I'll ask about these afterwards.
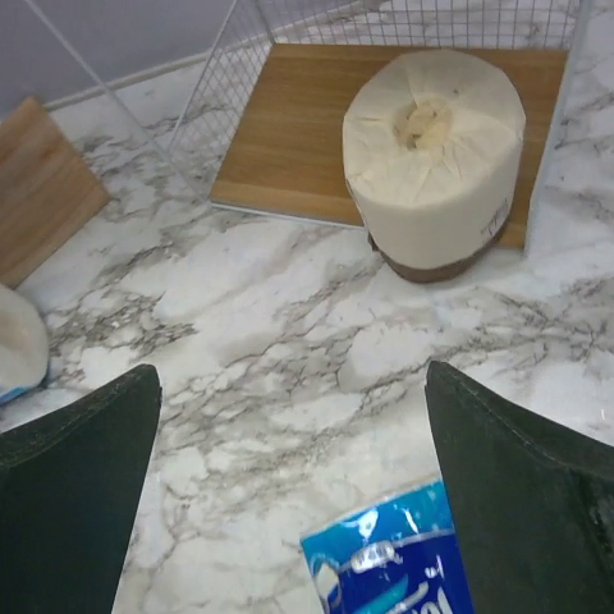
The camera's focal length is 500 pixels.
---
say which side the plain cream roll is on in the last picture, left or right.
Right
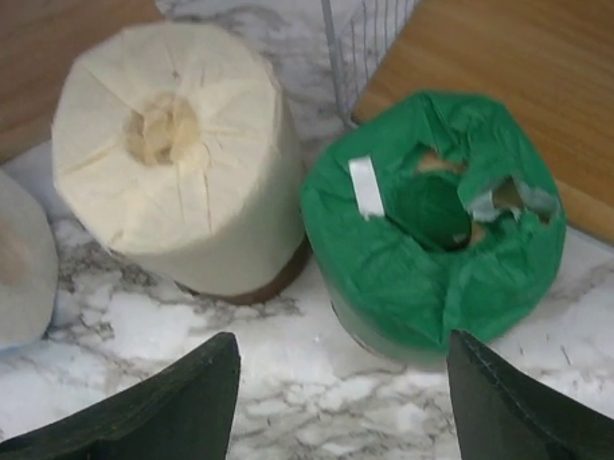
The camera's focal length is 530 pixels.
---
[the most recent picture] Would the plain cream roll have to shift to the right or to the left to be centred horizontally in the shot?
Right
